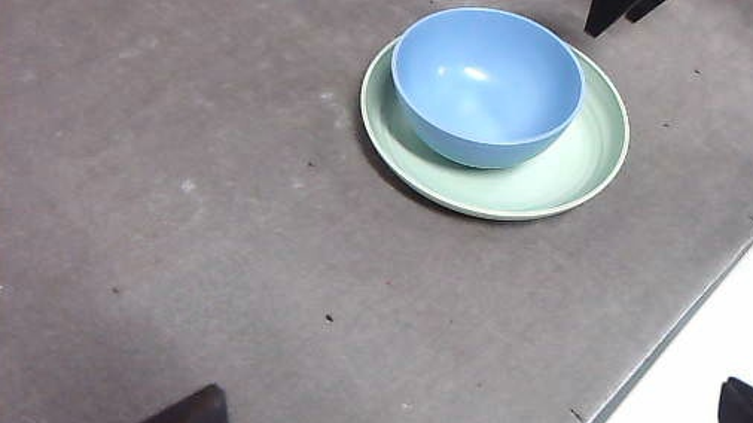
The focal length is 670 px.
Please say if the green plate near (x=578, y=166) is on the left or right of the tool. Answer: Right.
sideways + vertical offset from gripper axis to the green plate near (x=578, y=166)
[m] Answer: Right 0.076 meters, then down 0.056 meters.
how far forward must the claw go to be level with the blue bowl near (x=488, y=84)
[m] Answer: 0.430 meters.
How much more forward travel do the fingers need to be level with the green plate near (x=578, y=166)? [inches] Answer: 15.3 inches.
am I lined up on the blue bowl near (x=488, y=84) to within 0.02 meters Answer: Yes.
